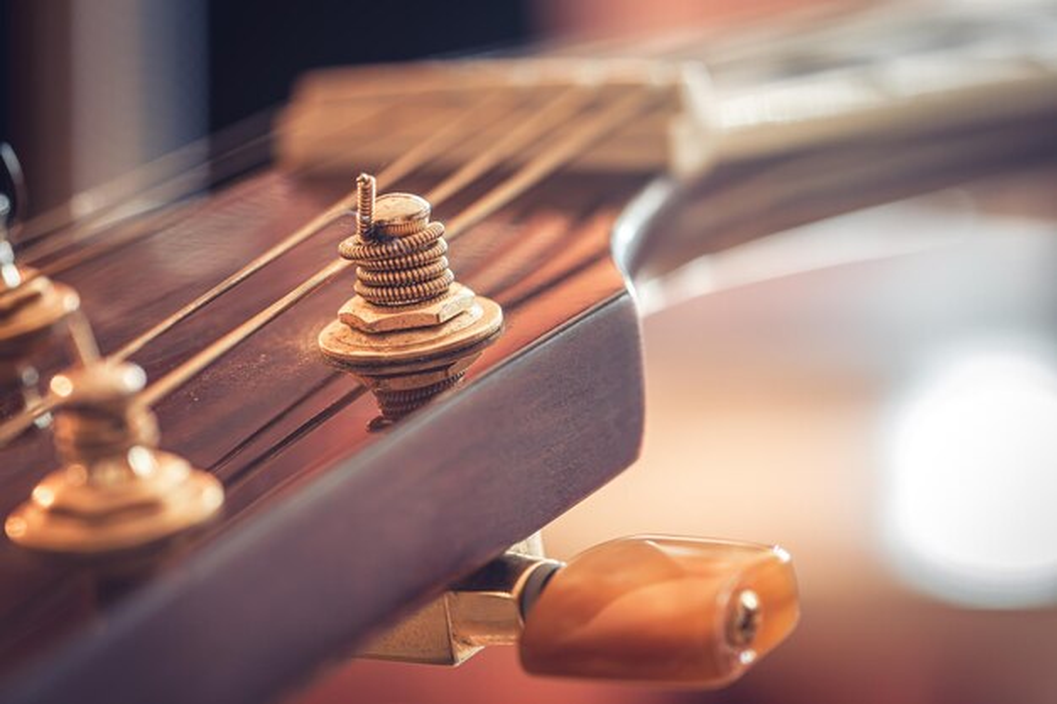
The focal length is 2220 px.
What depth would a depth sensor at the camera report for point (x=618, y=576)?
15.9 centimetres.
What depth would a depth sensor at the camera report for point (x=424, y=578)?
15.7 centimetres.
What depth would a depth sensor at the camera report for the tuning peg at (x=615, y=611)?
15.7 centimetres.
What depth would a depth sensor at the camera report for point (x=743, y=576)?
15.7 centimetres.
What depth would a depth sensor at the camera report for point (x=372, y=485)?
15.3 centimetres.
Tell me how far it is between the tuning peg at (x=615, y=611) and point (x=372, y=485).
Estimated: 2.0 centimetres.
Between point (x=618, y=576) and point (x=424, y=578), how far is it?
My estimate is 1.4 centimetres.
